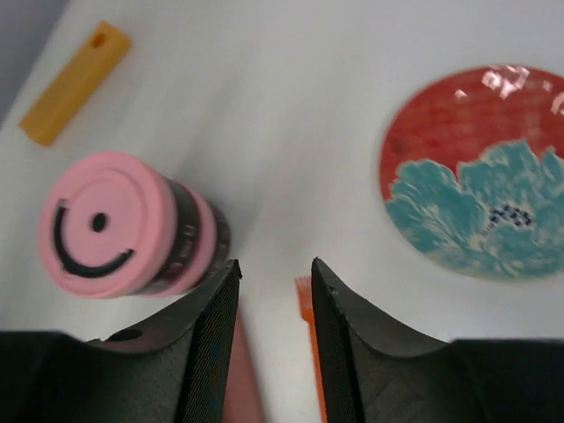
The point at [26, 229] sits 0.503 meters from the camera.
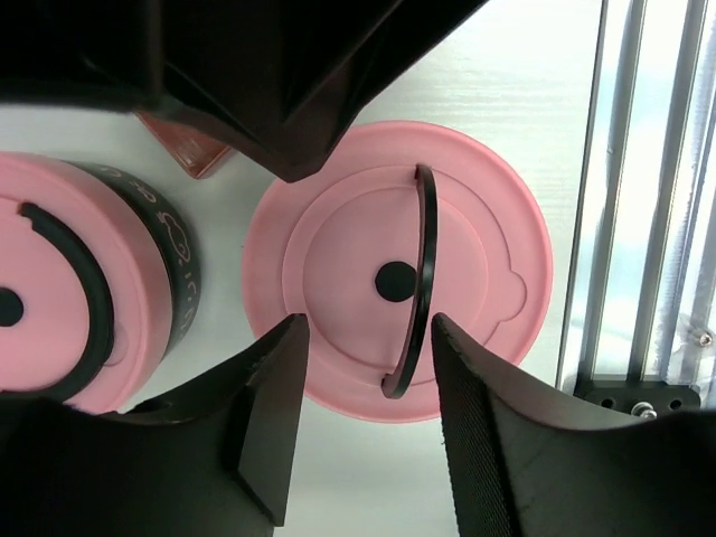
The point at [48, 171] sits 0.162 meters from the camera.
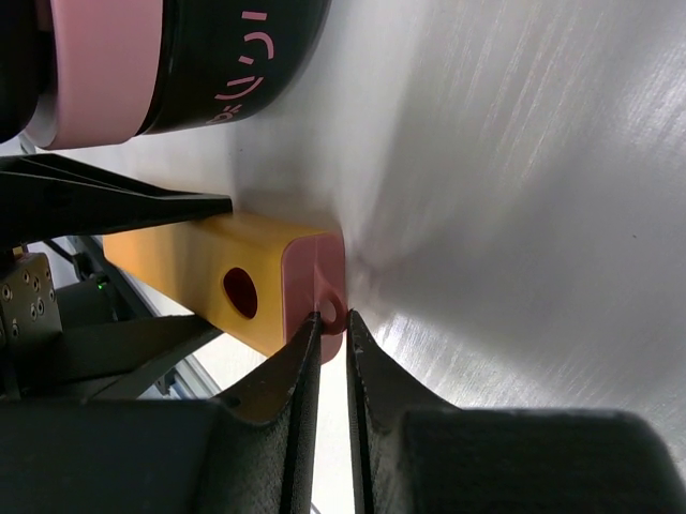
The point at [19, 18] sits 0.080 meters from the camera.
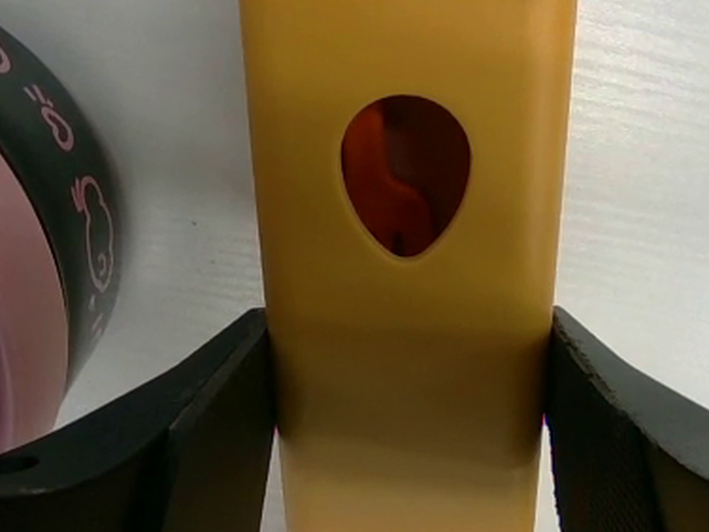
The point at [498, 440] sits 0.130 meters from the camera.
